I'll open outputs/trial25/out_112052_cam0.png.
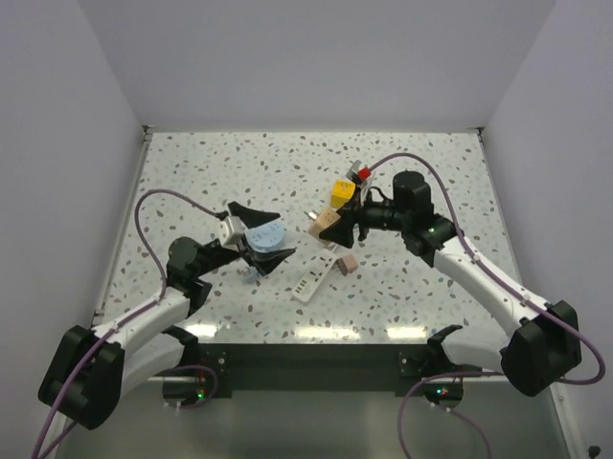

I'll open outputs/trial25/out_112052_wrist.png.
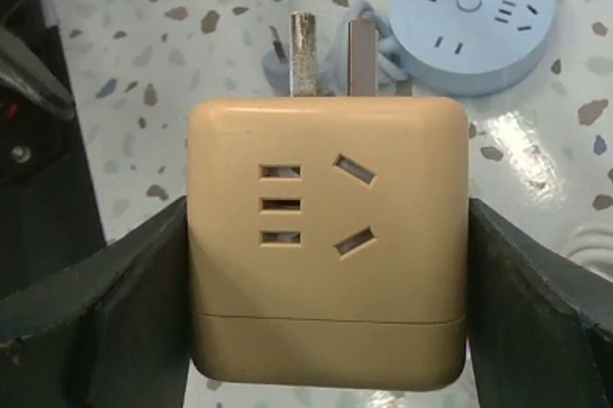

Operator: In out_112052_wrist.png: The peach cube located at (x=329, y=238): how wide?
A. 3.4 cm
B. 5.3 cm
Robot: B.
